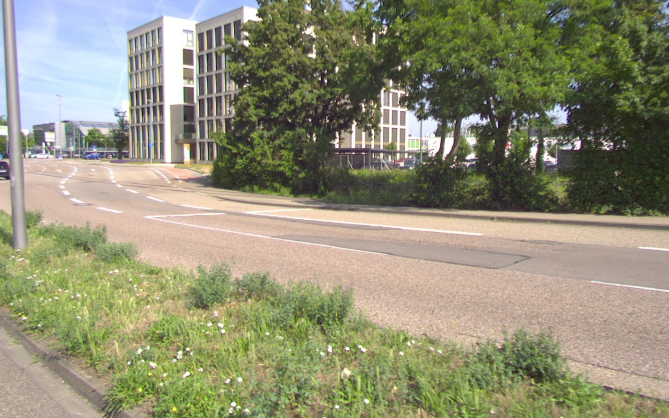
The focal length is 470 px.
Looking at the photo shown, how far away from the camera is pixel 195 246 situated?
30.8ft

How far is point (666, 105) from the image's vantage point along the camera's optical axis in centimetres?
1334

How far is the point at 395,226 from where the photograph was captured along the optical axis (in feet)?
43.2

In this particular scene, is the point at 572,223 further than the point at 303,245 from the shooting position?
Yes

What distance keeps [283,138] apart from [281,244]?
21069 millimetres

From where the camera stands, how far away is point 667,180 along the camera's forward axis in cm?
1378

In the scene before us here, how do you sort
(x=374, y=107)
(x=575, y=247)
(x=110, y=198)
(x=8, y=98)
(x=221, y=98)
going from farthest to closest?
(x=221, y=98), (x=374, y=107), (x=110, y=198), (x=575, y=247), (x=8, y=98)

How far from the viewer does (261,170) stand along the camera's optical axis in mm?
29851

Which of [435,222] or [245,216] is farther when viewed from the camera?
[245,216]

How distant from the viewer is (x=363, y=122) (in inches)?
1477

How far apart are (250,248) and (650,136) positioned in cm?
1240

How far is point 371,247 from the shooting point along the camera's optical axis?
9.09 metres

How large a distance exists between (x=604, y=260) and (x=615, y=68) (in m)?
9.02

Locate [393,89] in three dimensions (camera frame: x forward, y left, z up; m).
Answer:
(30.93, -3.97, 7.82)

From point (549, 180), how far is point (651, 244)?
765 cm

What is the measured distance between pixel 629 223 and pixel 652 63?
19.0 ft

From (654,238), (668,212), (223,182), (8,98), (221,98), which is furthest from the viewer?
(221,98)

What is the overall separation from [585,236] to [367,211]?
889cm

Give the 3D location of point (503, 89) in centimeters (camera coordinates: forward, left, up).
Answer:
(1416, -522, 360)

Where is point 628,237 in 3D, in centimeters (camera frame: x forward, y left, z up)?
(991, -629, -60)

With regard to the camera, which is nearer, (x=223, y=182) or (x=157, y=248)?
(x=157, y=248)

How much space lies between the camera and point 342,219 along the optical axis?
1516cm

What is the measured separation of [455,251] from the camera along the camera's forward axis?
8298 mm
